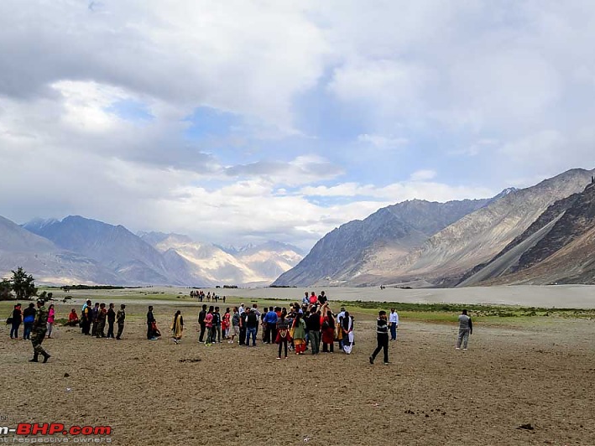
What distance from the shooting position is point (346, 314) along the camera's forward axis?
22833 mm

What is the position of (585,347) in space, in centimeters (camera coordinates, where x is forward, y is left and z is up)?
(2648, -1504, -653)

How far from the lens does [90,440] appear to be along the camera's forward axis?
10.2 meters

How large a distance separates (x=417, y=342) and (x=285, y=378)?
13.1 metres

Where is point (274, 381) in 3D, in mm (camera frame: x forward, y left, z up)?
(16190, 761, -5116)

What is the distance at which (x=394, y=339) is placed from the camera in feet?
92.4

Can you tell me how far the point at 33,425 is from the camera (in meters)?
10.9

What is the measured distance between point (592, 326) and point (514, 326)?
232 inches

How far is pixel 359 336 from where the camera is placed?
30.5 meters

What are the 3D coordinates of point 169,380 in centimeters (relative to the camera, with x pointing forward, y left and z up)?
(1593, 407, -502)

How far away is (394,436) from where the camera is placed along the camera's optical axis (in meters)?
10.8

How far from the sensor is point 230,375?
16.8m

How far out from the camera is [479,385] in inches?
630

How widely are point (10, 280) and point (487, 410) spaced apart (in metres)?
83.0

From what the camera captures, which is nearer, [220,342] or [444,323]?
[220,342]

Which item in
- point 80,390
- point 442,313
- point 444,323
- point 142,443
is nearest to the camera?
point 142,443

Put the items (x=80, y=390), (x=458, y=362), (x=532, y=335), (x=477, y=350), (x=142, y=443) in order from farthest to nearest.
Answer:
(x=532, y=335)
(x=477, y=350)
(x=458, y=362)
(x=80, y=390)
(x=142, y=443)

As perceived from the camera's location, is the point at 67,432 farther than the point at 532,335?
No

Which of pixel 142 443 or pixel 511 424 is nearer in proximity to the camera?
pixel 142 443

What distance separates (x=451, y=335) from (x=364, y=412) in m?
21.2

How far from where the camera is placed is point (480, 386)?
15.8 metres

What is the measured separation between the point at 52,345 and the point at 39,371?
23.1 feet

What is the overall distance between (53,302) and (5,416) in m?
59.0
